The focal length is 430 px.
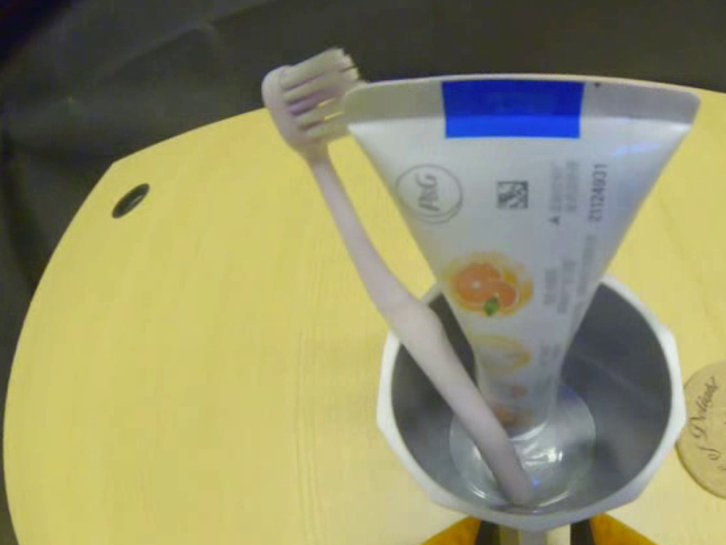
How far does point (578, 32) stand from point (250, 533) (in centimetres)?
65.2

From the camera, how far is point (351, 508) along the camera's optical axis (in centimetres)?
21.0

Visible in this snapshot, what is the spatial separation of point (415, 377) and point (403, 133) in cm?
8.0

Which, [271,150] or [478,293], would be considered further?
[271,150]

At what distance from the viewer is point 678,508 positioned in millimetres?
148

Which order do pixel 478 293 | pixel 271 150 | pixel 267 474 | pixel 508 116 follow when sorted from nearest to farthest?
pixel 508 116 → pixel 478 293 → pixel 267 474 → pixel 271 150

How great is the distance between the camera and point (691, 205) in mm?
284

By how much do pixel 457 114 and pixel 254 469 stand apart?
265 mm

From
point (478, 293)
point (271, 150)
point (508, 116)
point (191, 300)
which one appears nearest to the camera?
point (508, 116)

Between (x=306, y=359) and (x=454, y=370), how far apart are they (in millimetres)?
192

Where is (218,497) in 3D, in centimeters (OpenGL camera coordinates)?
(-11.5, -15.6, -23.9)

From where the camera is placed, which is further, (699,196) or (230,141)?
(230,141)

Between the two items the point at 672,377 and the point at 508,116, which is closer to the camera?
the point at 508,116

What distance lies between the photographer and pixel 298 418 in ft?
0.840

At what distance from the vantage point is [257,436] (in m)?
0.257

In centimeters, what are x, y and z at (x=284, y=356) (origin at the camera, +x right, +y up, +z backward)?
(-5.8, -6.2, -28.9)

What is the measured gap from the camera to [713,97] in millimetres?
403

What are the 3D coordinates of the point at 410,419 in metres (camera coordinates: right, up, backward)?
(0.011, -0.044, -0.106)

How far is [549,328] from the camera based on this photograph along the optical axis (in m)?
0.076

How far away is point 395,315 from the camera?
10.4 centimetres

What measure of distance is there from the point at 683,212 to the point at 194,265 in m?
0.443

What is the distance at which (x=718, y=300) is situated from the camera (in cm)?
22.1

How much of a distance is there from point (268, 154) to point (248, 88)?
188 millimetres
